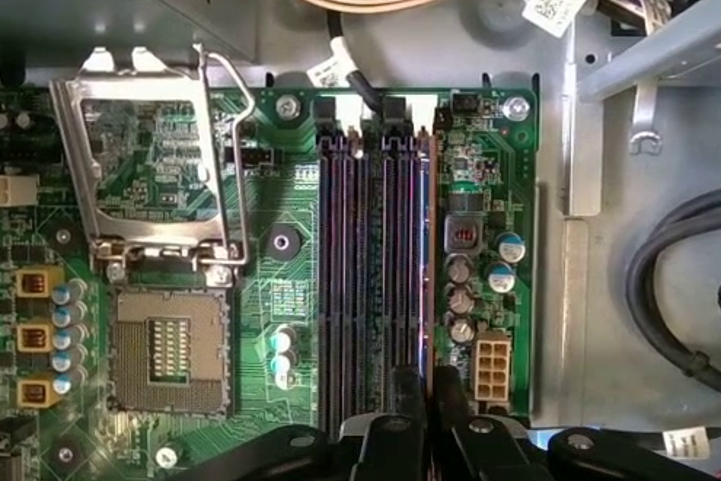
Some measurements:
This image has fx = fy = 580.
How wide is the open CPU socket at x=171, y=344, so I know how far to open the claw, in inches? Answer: approximately 1.6 inches
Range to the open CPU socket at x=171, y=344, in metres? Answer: approximately 0.189 metres
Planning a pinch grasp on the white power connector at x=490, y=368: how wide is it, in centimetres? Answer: approximately 1.1 centimetres
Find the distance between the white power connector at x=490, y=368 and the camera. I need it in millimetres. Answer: approximately 172 millimetres
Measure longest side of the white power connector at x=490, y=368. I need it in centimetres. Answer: approximately 2.2 centimetres
